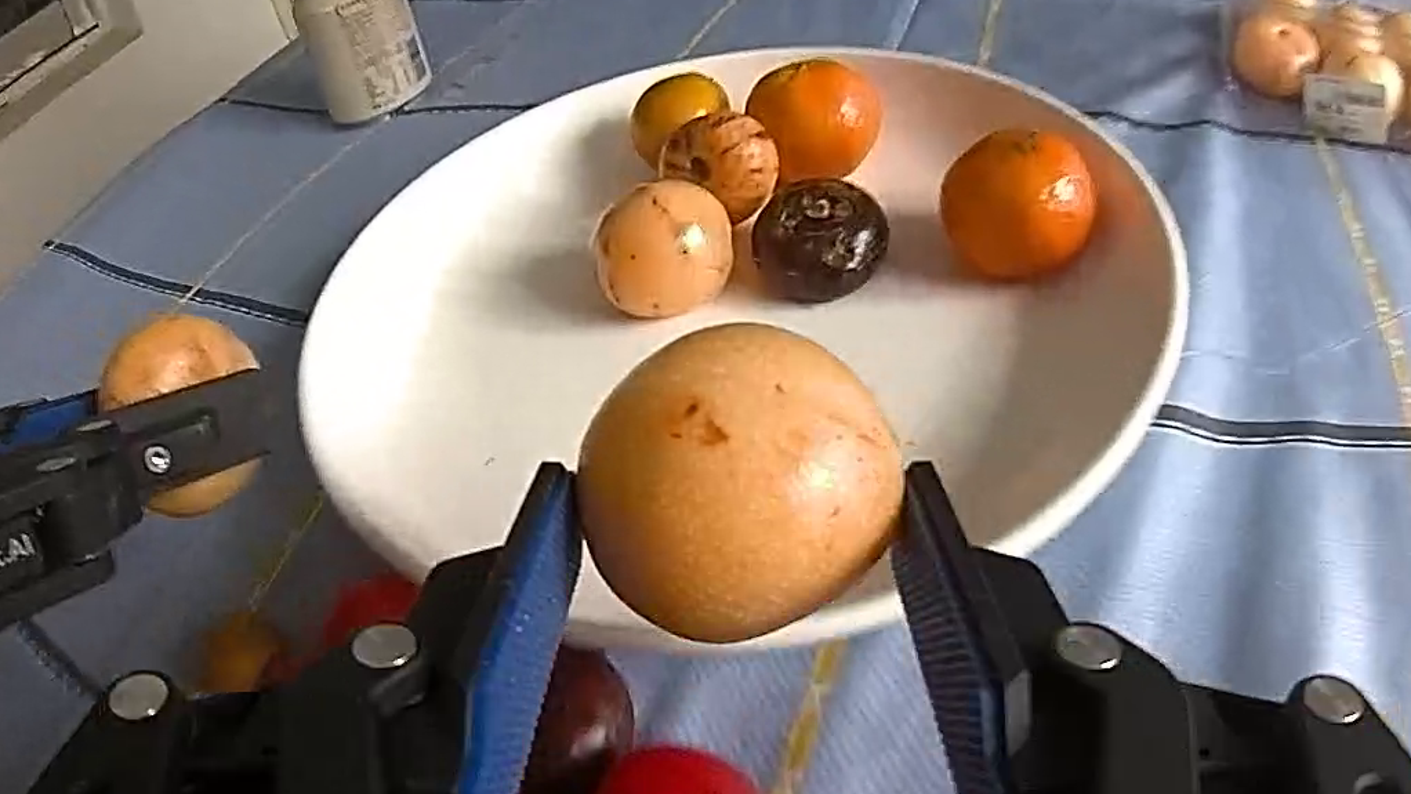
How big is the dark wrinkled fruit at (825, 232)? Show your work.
True size ≈ 4.1 cm
Edges: (771, 287), (866, 192)
Size in the image = √((866 − 771)² + (287 − 192)²) = 134 px
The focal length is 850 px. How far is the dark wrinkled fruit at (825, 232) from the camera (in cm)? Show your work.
Depth = focal length × true size / size in the image = 850 × 4.1 / 134 = 26.0 cm
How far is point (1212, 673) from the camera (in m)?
0.149
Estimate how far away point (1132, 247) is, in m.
0.219
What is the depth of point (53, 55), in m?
1.020
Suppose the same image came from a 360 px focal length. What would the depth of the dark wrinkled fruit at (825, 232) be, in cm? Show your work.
Depth = focal length × true size / size in the image = 360 × 4.1 / 134 = 11.0 cm
